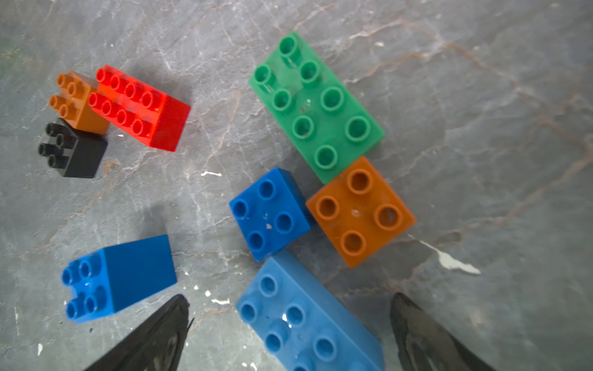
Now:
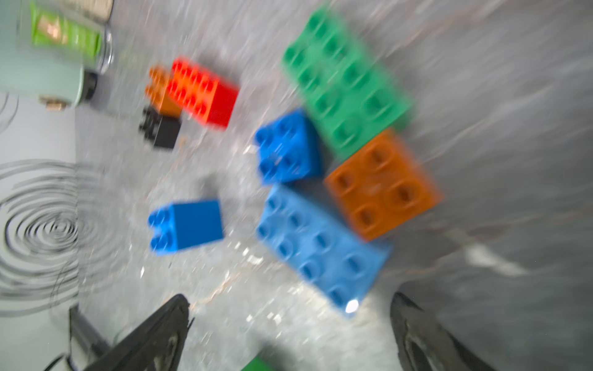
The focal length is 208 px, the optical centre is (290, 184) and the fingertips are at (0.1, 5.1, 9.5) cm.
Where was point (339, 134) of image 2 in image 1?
[319, 158]
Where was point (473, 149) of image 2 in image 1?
[429, 168]
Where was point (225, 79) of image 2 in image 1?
[171, 95]
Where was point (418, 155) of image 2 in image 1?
[386, 176]
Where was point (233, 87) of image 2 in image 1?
[182, 105]
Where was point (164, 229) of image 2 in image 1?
[91, 286]
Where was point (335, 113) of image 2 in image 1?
[315, 137]
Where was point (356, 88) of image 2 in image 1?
[335, 114]
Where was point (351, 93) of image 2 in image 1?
[328, 119]
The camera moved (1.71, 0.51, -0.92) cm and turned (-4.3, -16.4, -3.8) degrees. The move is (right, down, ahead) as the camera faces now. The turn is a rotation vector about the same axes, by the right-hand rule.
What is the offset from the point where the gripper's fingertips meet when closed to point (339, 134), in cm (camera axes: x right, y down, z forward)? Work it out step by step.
In image 1: (319, 158)
Lens distortion: small
With the camera's turn undone = (319, 158) rotated by (4.3, 16.4, 3.8) degrees = (387, 143)
Parallax in x = 387 - 339 = 48 px
Pixels from centre = 387 - 290 = 97 px
Depth = (focal length · move right - pixels from centre · move ahead) / parallax = (208 · 1.71 - 97 · (-0.92)) / 48 = (355.68 - (-89.24)) / 48 = 444.92 / 48 = 9.3 cm
Right of the camera = (x - centre x) · depth / focal length = (339 - 290) · 9.3 / 208 = 2.2 cm
Down from the camera = (y - centre y) · depth / focal length = (134 - 184) · 9.3 / 208 = -2.2 cm
From the fingertips = (right, down, depth) - fingertips = (2.2, -2.2, 9.3) - (0.1, 5.1, 9.5) = (2.1, -7.3, -0.2) cm
Between the fingers? no
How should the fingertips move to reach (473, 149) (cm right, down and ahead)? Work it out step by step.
In image 1: (429, 168)
Lens distortion: small
With the camera's turn undone = (429, 168) rotated by (4.3, 16.4, 3.8) degrees = (543, 159)
Parallax in x = 543 - 473 = 70 px
Pixels from centre = 543 - 290 = 253 px
Depth = (focal length · move right - pixels from centre · move ahead) / parallax = (208 · 1.71 - 253 · (-0.92)) / 70 = (355.68 - (-232.76)) / 70 = 588.44 / 70 = 8.4 cm
Right of the camera = (x - centre x) · depth / focal length = (473 - 290) · 8.4 / 208 = 7.4 cm
Down from the camera = (y - centre y) · depth / focal length = (149 - 184) · 8.4 / 208 = -1.4 cm
From the fingertips = (right, down, depth) - fingertips = (7.4, -1.4, 8.4) - (0.1, 5.1, 9.5) = (7.3, -6.5, -1.1) cm
Between the fingers? no
